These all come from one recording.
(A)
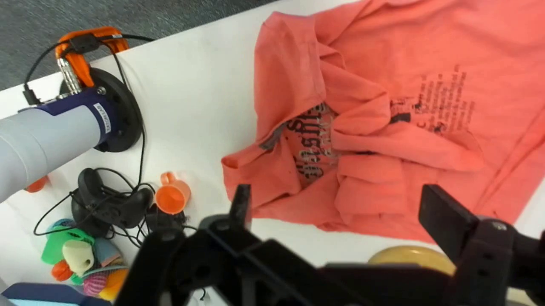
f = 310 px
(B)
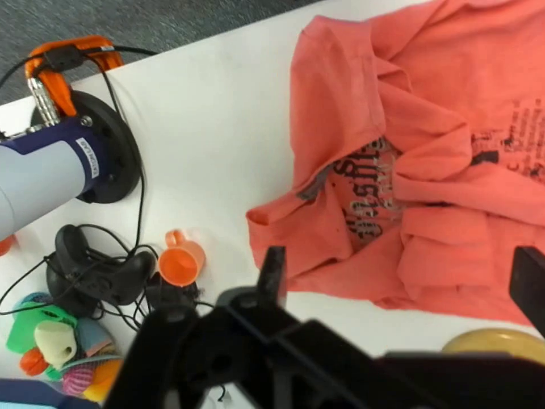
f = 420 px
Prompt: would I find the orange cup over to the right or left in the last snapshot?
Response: left

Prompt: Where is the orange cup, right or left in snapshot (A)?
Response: left

